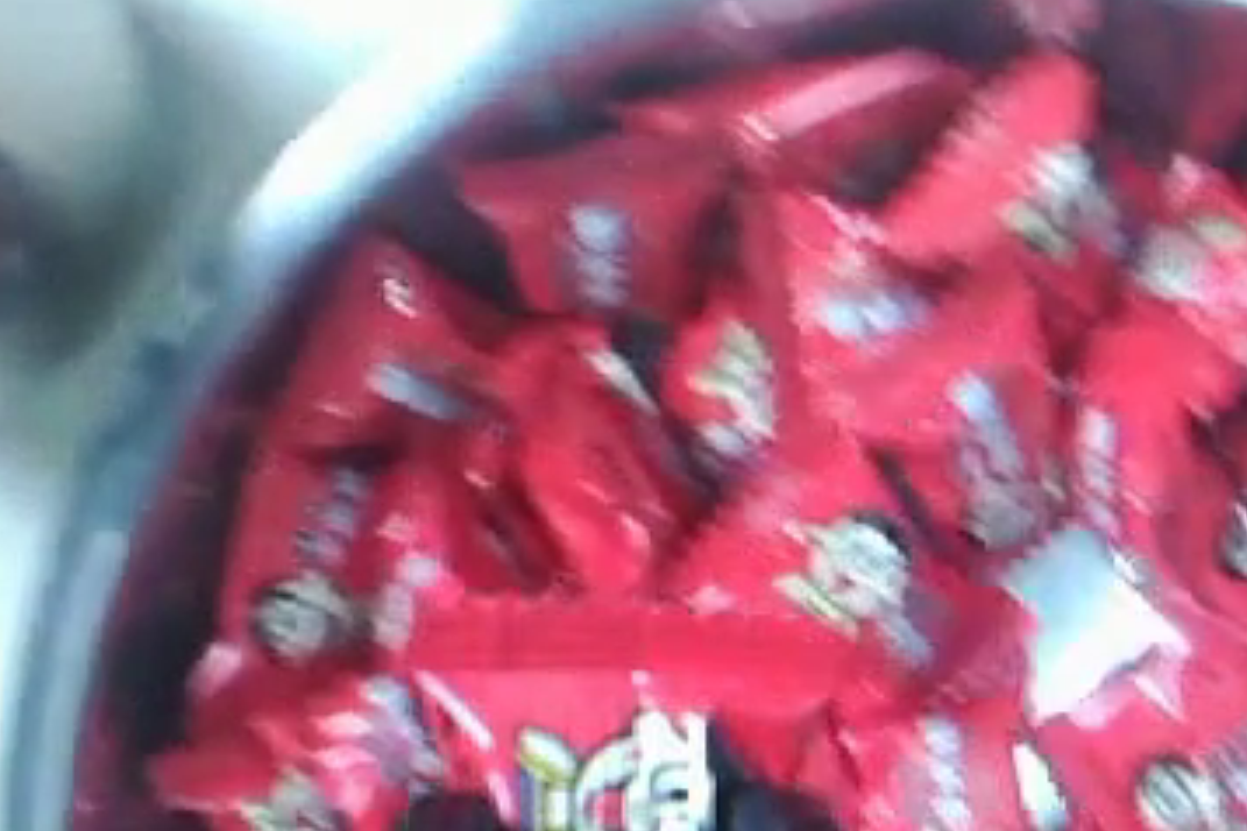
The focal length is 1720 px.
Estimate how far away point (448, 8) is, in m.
0.23
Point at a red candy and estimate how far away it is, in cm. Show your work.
Position in the image: (599, 218)
Opposite edges: (488, 217), (701, 229)
Size in the image = √((701 - 488)² + (229 - 217)²) = 213 px
Physical size ≈ 2.6 cm
Depth = focal length × physical size / size in the image = 1720 × 2.6 / 213 = 21.0 cm
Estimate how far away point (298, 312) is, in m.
0.21
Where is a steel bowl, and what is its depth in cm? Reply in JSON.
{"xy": [124, 616], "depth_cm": 21.0}
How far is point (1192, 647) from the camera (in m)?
0.22
